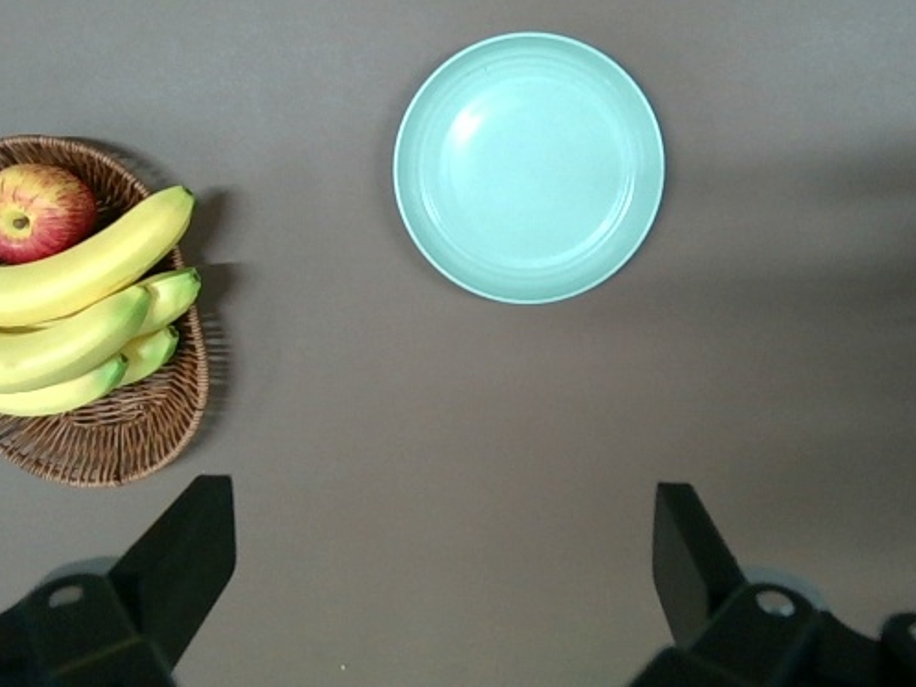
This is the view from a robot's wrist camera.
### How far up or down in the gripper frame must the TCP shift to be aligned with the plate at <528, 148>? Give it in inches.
4 inches up

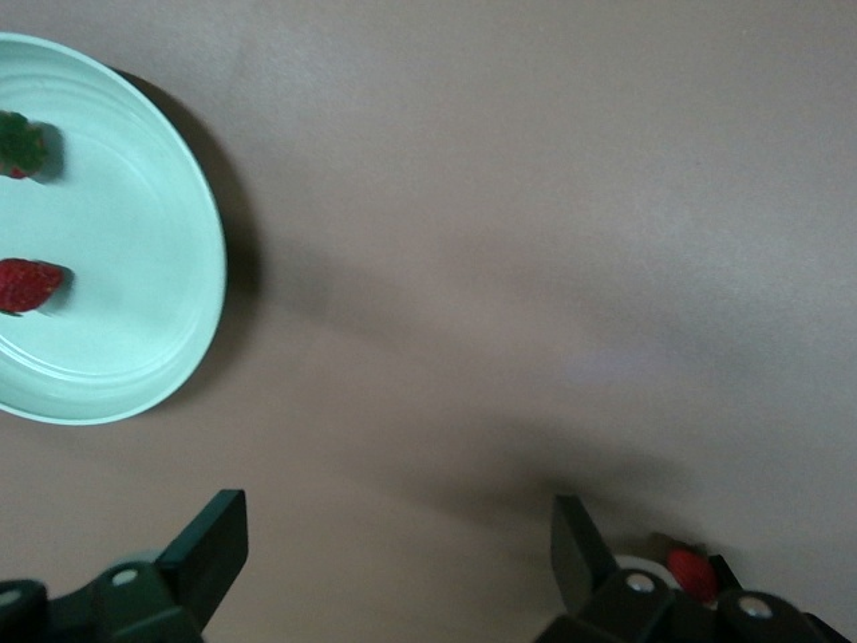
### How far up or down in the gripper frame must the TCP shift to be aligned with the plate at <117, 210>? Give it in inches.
5 inches up

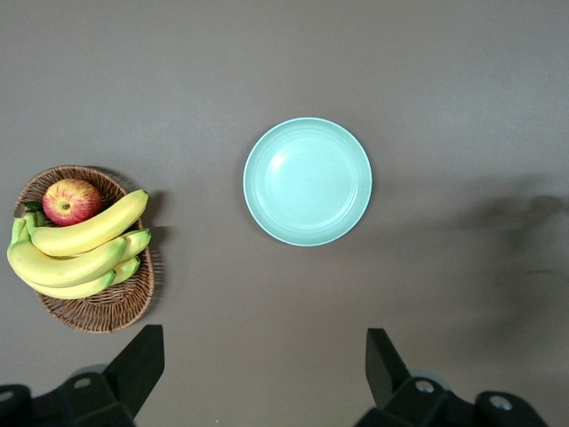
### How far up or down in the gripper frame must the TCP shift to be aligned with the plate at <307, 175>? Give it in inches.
4 inches up

